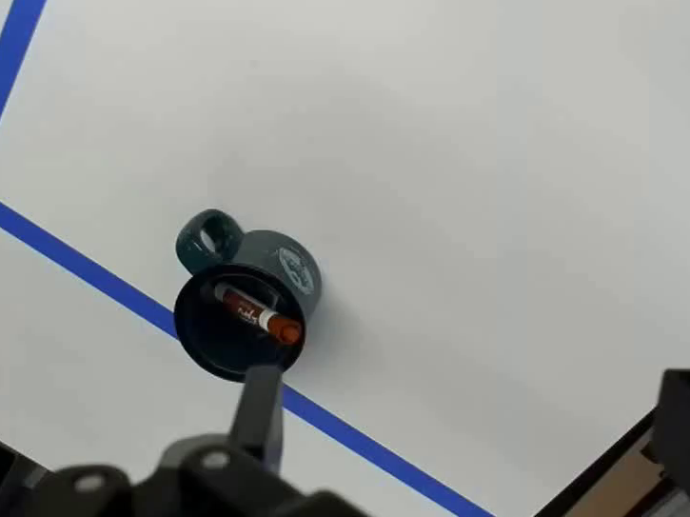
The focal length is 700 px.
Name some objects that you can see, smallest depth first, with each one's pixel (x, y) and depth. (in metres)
- orange marker: [285, 330]; 0.519 m
- dark green mug: [272, 269]; 0.528 m

